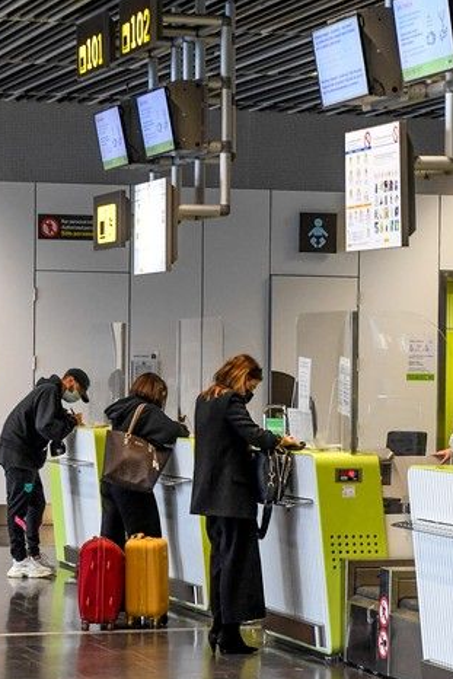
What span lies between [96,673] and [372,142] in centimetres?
311

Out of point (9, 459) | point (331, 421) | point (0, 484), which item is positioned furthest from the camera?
point (0, 484)

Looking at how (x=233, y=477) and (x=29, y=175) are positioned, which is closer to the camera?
(x=233, y=477)

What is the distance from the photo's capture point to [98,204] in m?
15.1

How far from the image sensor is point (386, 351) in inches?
415

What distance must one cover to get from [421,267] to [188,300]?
2322 mm

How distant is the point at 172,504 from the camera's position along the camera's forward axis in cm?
1226

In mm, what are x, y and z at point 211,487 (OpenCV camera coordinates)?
(-75, 752, 9922)

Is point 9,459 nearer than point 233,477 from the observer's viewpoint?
No

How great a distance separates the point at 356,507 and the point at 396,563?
0.35 meters

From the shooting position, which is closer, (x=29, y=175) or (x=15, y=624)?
(x=15, y=624)

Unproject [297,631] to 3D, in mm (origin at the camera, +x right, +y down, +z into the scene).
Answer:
(378, 1550, 10302)

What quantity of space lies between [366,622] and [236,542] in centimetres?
83

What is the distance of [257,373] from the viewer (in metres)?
10.2

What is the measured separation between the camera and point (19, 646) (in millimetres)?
10261

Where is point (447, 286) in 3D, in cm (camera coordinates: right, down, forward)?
(233, -56, 2051)

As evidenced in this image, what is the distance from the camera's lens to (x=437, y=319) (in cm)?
1889

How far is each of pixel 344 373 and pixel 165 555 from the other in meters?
1.65

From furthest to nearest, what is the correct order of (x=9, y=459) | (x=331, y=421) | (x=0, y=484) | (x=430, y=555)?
(x=0, y=484), (x=9, y=459), (x=331, y=421), (x=430, y=555)

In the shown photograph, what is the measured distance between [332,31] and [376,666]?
327cm

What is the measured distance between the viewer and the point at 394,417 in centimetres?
1047

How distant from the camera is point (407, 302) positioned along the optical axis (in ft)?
61.9

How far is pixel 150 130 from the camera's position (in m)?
13.4
